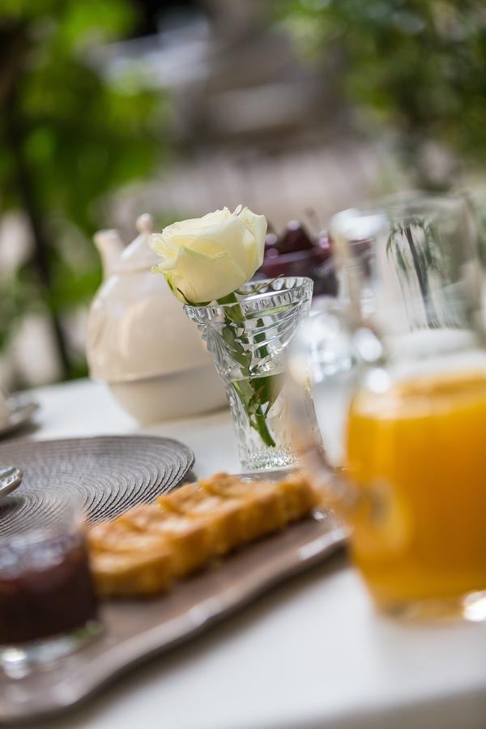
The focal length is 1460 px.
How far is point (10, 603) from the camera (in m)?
0.671
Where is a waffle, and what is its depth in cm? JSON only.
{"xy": [190, 530], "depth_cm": 70.9}
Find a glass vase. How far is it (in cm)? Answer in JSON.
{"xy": [257, 364], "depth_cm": 88.3}
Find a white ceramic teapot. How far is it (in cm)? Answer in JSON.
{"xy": [147, 337], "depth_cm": 111.0}
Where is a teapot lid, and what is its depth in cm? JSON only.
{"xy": [138, 249], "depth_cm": 112.9}
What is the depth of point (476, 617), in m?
0.647
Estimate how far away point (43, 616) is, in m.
0.668
